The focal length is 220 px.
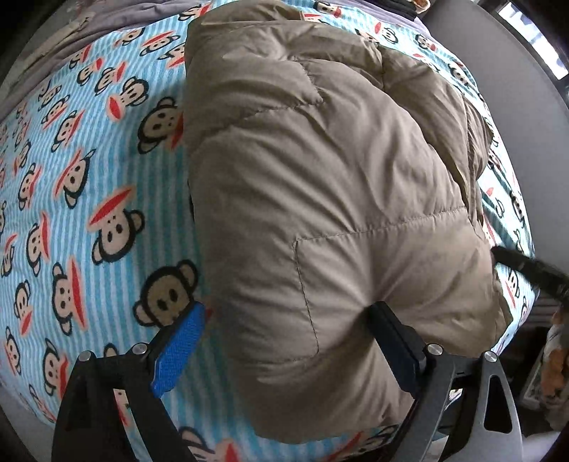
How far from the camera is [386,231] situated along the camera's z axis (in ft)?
0.333

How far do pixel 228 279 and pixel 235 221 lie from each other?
2.6 centimetres

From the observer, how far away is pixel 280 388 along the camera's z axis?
3.69 inches

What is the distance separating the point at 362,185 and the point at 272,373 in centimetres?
10.3

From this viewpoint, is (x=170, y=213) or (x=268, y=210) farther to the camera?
(x=170, y=213)

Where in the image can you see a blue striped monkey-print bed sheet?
(88, 177)

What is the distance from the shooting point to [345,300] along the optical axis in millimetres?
98

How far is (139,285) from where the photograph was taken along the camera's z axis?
154 mm

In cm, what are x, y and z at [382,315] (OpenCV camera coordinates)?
(4.6, 3.5, 9.4)

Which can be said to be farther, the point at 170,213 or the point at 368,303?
the point at 170,213

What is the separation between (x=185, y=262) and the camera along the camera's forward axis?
165 millimetres

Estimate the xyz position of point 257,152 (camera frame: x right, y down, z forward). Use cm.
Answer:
(-1.3, -4.0, 9.1)

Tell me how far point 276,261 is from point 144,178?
16.2 cm

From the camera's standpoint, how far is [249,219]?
92mm

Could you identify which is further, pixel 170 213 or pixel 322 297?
pixel 170 213

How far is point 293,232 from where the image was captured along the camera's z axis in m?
0.091

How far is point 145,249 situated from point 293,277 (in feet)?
0.462

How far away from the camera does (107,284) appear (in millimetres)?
148
